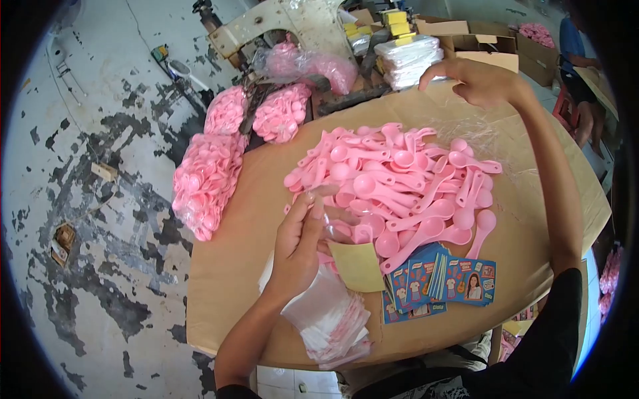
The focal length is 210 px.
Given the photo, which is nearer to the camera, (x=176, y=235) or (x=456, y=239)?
(x=456, y=239)

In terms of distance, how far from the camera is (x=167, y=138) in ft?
3.275

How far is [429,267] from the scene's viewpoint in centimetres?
23.3

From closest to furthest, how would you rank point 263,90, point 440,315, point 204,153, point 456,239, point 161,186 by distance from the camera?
point 440,315 < point 456,239 < point 204,153 < point 263,90 < point 161,186

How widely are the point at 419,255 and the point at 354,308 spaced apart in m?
0.116

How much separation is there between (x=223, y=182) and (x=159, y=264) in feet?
2.329

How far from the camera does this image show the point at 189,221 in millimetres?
465

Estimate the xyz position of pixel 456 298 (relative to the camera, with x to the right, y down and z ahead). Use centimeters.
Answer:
(18.3, 13.3, 19.3)

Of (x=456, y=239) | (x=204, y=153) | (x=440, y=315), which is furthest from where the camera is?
(x=204, y=153)

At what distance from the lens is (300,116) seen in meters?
0.574

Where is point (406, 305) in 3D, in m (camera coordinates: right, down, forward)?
(0.120, 0.145, 0.221)

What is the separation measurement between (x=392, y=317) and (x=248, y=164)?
0.569 metres

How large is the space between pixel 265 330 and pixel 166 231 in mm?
945

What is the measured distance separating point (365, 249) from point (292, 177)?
0.921 ft

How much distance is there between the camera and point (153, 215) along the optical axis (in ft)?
2.627

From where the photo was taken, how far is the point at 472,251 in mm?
221

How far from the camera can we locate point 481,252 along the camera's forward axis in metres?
0.213

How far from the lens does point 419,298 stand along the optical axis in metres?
0.217

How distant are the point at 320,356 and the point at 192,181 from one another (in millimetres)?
438

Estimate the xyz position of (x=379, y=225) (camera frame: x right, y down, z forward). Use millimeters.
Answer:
(97, 44, 296)

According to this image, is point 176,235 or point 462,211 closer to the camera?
point 462,211

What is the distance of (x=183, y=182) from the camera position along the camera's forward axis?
421 millimetres
